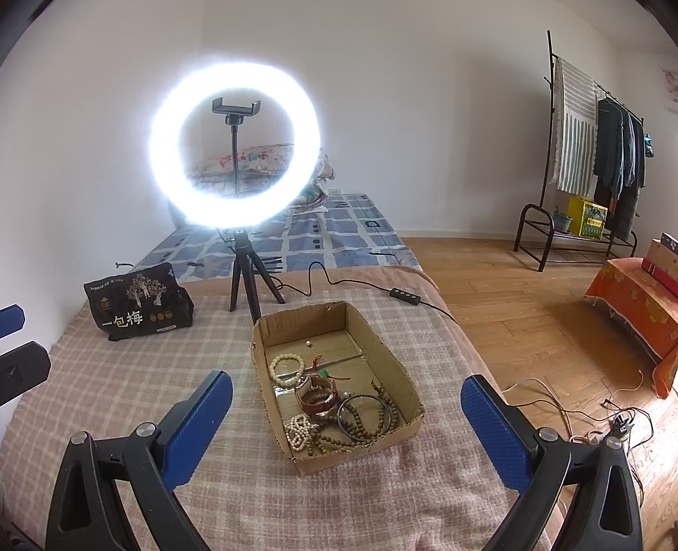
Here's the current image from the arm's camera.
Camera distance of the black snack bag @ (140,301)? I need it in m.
0.455

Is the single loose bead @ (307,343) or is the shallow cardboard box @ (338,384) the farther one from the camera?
single loose bead

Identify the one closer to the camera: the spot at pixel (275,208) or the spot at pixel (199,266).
spot at pixel (275,208)

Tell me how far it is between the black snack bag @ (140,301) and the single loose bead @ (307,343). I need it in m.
0.357

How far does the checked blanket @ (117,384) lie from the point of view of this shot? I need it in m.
0.352

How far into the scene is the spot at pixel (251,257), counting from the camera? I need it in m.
0.483

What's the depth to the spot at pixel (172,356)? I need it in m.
0.431

